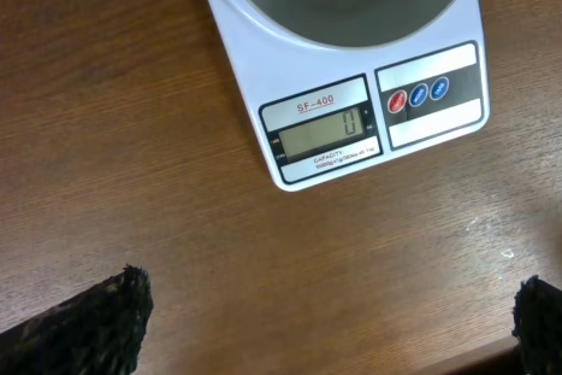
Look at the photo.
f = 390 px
- Along the approach vector, what's the offset from the TCP to the display @ (332,129)?
A: 11 centimetres B: 8 centimetres C: 16 centimetres D: 6 centimetres
- C
- Looking down the gripper's axis, how far ahead of the tips is the scale @ (348,15)?
A: 14 centimetres B: 22 centimetres
- A
